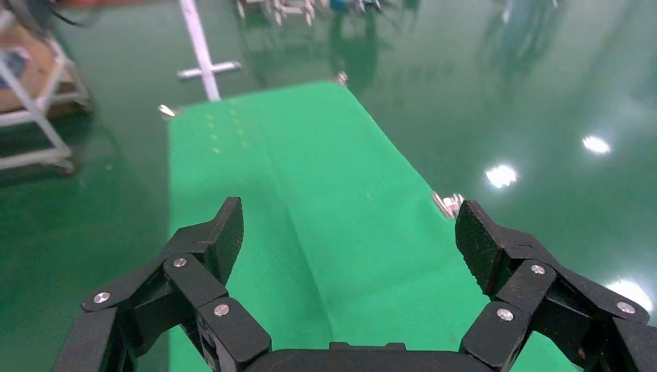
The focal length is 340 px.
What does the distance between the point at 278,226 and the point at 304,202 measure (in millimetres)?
85

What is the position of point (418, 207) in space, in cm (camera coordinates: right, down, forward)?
(19.0, 3.8, 73.0)

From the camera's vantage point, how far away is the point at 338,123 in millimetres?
983

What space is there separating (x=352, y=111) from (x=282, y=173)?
32.4cm

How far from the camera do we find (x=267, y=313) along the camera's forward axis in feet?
1.950

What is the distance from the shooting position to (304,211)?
0.756 m

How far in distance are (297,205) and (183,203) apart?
0.281 meters

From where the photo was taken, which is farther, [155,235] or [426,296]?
[155,235]

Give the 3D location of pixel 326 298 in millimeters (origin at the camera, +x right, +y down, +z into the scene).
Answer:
(-7, 195, 605)

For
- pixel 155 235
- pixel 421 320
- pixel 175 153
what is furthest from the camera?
pixel 155 235

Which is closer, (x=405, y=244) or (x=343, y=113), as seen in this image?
(x=405, y=244)

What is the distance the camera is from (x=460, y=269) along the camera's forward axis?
617 millimetres

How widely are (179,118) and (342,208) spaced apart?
0.663 m

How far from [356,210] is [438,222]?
0.173m

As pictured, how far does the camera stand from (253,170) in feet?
2.852

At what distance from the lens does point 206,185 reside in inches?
33.28

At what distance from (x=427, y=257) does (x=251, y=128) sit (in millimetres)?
637

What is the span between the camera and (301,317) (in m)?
0.585

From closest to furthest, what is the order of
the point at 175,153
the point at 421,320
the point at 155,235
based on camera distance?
the point at 421,320, the point at 175,153, the point at 155,235

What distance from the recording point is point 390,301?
59.0 cm

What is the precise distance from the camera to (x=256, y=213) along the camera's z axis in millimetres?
767

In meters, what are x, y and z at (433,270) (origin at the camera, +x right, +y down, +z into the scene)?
(0.190, 0.148, 0.623)

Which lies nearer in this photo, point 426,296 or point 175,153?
point 426,296
